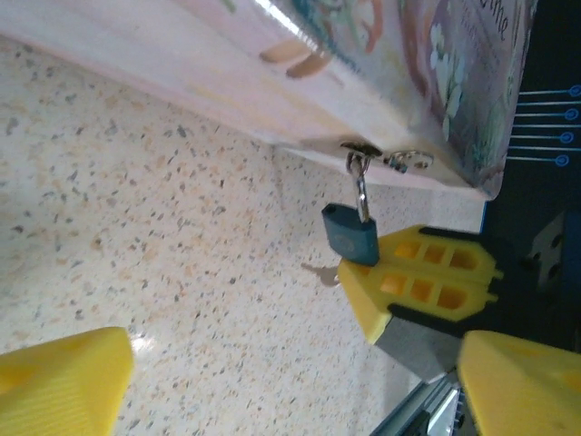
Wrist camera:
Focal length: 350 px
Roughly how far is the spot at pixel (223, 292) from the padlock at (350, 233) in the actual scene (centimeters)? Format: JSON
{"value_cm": 6.8}

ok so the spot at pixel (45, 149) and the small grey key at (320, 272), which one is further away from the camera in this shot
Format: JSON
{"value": "small grey key at (320, 272)"}

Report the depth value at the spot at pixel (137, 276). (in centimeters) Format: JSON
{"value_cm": 13.4}

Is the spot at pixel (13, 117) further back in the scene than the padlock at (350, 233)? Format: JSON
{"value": false}

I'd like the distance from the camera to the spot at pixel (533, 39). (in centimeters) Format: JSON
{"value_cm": 59.7}

